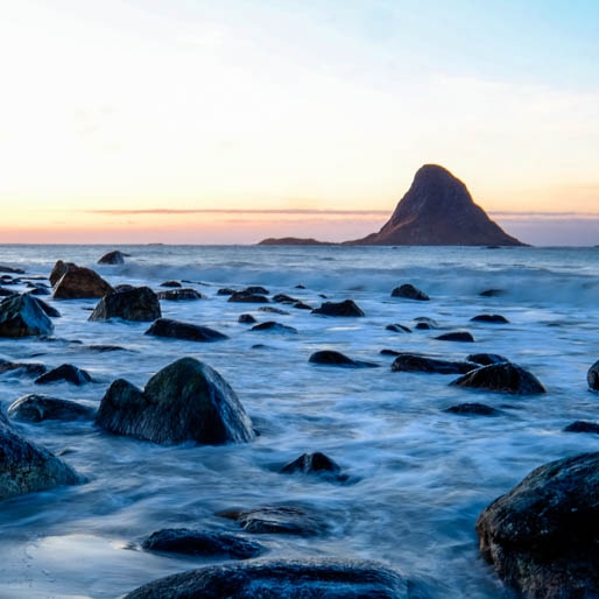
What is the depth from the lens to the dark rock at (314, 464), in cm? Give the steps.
Edges: (281, 468), (348, 477)
Real span parallel to the image plane: about 34.8 cm
Span in the image = sqrt((348 - 281)^2 + (477 - 468)^2) = 68 px
Focal length: about 860 px
Distance from the camera = focal length * real span / span in the image = 860 * 34.8 / 68 = 440.1 cm
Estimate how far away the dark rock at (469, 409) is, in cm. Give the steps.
Edges: (445, 410), (501, 411)
Real span parallel to the image plane: about 38.4 cm
Span in the image = sqrt((501 - 445)^2 + (411 - 410)^2) = 56 px
Distance from the camera = focal length * real span / span in the image = 860 * 38.4 / 56 = 589.7 cm
